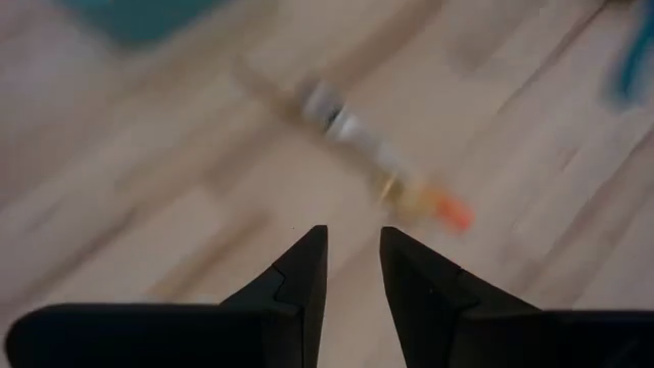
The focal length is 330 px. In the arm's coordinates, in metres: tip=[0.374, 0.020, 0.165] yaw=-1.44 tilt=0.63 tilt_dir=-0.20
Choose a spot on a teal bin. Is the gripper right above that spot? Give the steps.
Teal bin: pixel (137, 21)
Where the gripper would land: (293, 260)
Offset right in the image ~ -0.125 m
Offset up in the image ~ 0.167 m
Image right, in the arm's axes = (cos(yaw), sin(yaw)) = (cos(-1.44), sin(-1.44)) = (0.130, -0.991)
Image up, in the arm's axes = (-sin(yaw), cos(yaw)) = (0.991, 0.130)
Move = offset right * image right + offset up * image up = -0.125 * (0.130, -0.991) + 0.167 * (0.991, 0.130) = (0.149, 0.146) m
Goal = tip + move = (0.374, 0.020) + (0.149, 0.146) = (0.523, 0.166) m
Distance to move = sqrt(0.149**2 + 0.146**2) = 0.209 m
Lined up (within 0.02 m)? 0.209 >= 0.02, so no
